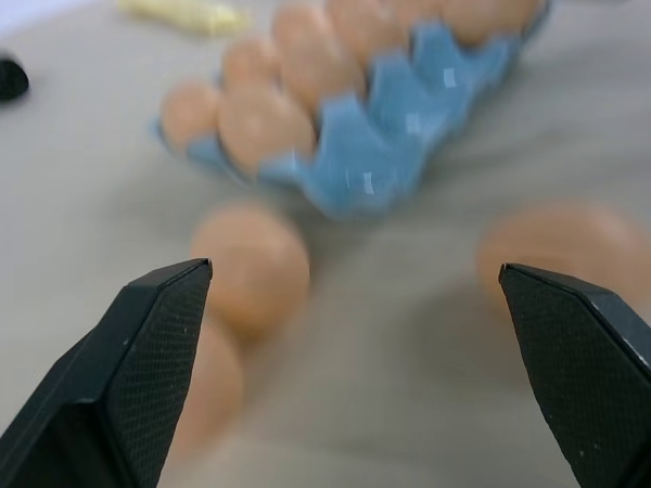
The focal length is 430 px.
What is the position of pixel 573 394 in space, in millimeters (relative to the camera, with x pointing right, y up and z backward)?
(43, -26, -73)

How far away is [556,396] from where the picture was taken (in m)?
0.08

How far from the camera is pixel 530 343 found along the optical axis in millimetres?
89

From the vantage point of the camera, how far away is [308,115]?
194mm

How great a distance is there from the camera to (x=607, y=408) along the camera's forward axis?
0.07m

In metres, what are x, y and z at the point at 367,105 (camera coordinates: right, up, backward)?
(0.020, 0.067, -0.206)

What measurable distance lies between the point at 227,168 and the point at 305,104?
4.7 centimetres

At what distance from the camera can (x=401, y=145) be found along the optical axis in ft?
0.62

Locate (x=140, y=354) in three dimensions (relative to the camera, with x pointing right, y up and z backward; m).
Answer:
(-0.028, -0.017, -0.065)

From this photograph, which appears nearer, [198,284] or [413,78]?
[198,284]

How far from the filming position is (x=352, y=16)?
22.6cm

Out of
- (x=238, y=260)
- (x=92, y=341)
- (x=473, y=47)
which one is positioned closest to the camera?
(x=92, y=341)

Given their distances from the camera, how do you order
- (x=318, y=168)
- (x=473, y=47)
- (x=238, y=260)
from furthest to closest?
(x=473, y=47) > (x=318, y=168) > (x=238, y=260)

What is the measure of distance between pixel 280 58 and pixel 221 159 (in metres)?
0.06

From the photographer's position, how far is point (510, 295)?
0.10m

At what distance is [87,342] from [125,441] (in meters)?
0.02

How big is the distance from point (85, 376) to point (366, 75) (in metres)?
0.19

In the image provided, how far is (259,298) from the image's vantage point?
13.7 cm

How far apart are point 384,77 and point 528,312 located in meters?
0.15

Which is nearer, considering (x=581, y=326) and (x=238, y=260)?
(x=581, y=326)

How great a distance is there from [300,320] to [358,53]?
143 mm

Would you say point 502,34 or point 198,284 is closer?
point 198,284

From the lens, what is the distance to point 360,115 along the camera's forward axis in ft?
0.63
